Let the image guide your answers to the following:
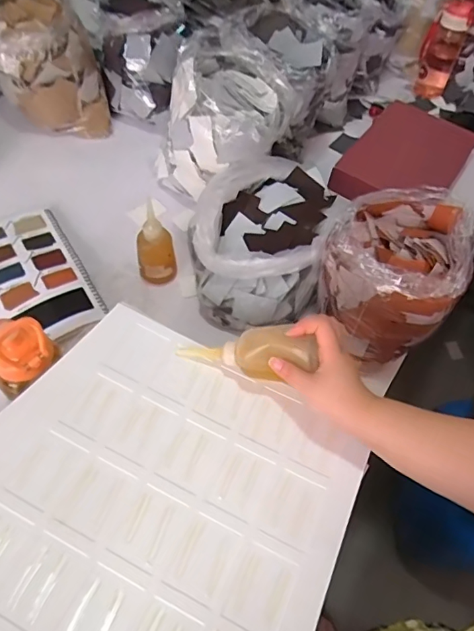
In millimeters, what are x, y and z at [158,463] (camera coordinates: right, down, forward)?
(-82, 156, 499)

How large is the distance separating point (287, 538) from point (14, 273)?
0.60 meters

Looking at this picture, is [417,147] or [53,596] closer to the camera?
[53,596]

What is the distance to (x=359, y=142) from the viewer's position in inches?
43.96

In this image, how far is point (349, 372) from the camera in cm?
48.8

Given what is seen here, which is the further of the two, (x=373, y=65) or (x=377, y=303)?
(x=373, y=65)

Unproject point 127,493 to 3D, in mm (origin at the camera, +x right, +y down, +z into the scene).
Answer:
(-109, 179, 476)

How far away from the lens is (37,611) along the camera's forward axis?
1.315 feet

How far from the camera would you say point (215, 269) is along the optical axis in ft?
2.46

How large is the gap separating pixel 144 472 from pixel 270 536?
0.14m

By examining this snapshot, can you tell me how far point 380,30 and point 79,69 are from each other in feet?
2.19

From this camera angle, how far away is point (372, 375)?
0.75m

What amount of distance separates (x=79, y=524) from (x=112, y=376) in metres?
0.16

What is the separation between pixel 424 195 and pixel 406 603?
102.0 centimetres

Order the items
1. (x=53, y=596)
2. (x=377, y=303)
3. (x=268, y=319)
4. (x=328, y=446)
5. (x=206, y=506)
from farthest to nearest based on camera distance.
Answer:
(x=268, y=319)
(x=377, y=303)
(x=328, y=446)
(x=206, y=506)
(x=53, y=596)

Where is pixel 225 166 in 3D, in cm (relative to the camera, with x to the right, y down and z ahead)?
(-2.0, -25.2, 80.6)

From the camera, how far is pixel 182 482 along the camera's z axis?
490 mm

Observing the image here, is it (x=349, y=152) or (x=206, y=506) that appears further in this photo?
(x=349, y=152)

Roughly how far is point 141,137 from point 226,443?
2.562 ft

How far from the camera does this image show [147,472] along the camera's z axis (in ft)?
1.61

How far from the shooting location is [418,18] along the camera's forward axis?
114.1cm

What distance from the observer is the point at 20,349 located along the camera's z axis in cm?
57.9

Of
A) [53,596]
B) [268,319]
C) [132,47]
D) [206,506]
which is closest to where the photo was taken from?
[53,596]
